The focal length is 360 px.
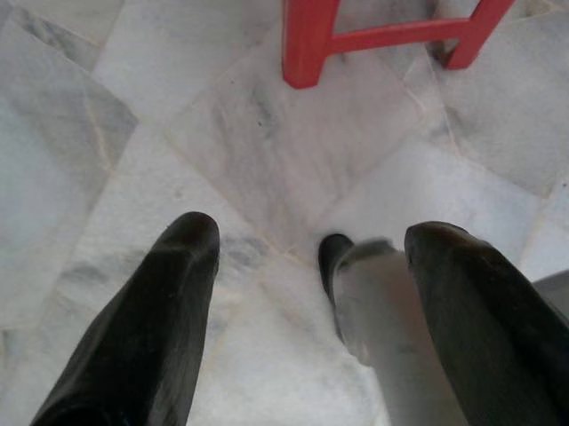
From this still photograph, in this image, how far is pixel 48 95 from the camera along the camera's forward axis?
0.667 metres

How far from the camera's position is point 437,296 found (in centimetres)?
8.4

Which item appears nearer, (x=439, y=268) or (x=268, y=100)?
(x=439, y=268)

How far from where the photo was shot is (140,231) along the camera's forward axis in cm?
65.2

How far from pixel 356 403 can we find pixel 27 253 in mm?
655

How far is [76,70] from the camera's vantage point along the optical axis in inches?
26.18

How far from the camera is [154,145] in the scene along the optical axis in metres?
0.652

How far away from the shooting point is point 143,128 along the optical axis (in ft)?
2.144

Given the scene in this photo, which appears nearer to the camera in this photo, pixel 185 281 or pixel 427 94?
pixel 185 281

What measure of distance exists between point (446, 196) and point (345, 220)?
182 mm

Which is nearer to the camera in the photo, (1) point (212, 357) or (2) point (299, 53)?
(2) point (299, 53)

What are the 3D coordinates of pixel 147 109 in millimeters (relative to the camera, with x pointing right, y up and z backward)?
(-256, 192, -654)

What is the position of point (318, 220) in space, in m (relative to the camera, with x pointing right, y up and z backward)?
(0.054, -0.010, -0.634)

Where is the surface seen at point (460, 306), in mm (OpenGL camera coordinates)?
(35, -19, -73)

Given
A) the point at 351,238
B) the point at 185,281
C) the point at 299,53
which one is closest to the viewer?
the point at 185,281

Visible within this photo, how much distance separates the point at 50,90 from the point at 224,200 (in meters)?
0.390

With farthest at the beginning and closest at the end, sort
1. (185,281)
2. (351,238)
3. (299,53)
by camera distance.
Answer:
(351,238), (299,53), (185,281)

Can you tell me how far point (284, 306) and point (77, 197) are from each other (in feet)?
1.402

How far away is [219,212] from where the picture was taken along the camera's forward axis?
0.643m

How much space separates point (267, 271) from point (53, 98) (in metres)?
0.511

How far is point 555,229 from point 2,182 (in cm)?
100.3

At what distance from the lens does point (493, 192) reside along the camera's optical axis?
0.629 meters

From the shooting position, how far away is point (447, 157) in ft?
2.068
